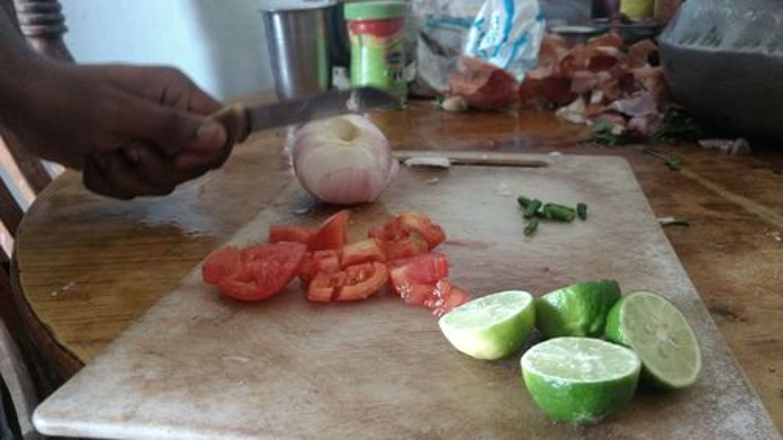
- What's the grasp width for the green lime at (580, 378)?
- 5.0 centimetres, roughly.
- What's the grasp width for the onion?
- 6.7 centimetres, roughly.
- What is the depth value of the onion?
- It's about 67.1 centimetres away.
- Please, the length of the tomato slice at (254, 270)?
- Roughly 5.3 centimetres at its longest.
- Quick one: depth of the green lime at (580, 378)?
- It's about 46.2 centimetres away.
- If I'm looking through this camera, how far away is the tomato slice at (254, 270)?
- 56.7 centimetres.
